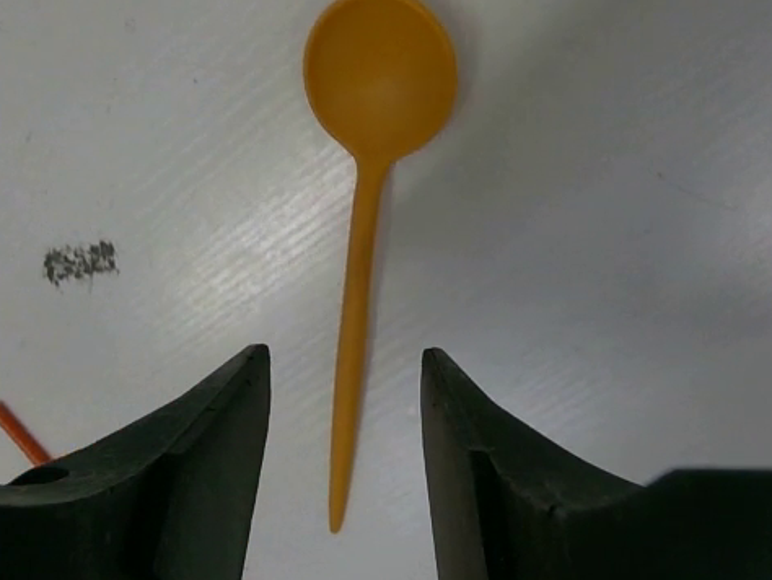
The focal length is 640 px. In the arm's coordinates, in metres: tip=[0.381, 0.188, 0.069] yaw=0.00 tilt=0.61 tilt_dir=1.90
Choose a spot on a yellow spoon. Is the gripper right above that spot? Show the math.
Yellow spoon: pixel (380, 75)
Going straight down, the gripper lands at: (387, 296)
Gap right in the image ≈ 0.000 m
Gap up in the image ≈ 0.064 m
Image right, in the arm's axes = (cos(yaw), sin(yaw)) = (cos(0.00), sin(0.00)) = (1.000, 0.000)
Image up, in the arm's axes = (-sin(yaw), cos(yaw)) = (0.000, 1.000)
Move = gap right × image right + gap up × image up = 0.000 × (1.000, 0.000) + 0.064 × (0.000, 1.000) = (0.000, 0.064) m
New position = tip + move = (0.381, 0.188) + (0.000, 0.064) = (0.381, 0.252) m
Distance to move = √(0.000² + 0.064²) = 0.064 m
Lined up (within 0.02 m)? 0.064 ≥ 0.02, so no
